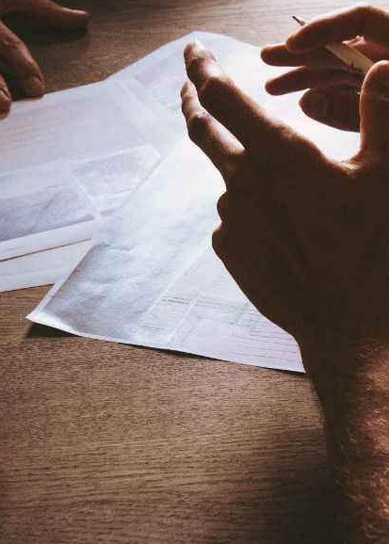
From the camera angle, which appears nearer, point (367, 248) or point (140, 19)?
point (367, 248)

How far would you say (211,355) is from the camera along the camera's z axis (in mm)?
604

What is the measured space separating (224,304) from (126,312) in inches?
2.9

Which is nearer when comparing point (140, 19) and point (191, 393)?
point (191, 393)

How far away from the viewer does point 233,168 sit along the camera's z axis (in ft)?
2.01

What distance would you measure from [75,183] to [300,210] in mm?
269

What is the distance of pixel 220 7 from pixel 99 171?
359 millimetres

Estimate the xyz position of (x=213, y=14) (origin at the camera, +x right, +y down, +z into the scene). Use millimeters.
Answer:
(23, -310, 1025)

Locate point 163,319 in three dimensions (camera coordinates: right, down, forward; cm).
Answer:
(-2, 3, 63)

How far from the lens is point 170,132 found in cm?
85

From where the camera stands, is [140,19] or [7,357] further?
[140,19]

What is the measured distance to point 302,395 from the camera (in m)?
0.58

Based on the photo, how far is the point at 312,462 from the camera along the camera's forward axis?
53cm

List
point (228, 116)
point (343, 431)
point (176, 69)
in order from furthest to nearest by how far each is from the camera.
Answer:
point (176, 69) → point (228, 116) → point (343, 431)

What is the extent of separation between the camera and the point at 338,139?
0.81 metres

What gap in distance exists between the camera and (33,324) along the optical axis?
64 centimetres

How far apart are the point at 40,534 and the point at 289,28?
682 mm

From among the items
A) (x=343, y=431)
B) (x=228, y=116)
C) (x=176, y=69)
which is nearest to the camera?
(x=343, y=431)

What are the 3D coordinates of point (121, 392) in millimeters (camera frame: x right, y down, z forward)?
(-48, 80, 578)

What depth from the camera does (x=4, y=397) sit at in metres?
0.58

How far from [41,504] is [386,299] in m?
0.25

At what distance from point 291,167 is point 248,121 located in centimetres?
5

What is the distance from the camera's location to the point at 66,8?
1.06 m
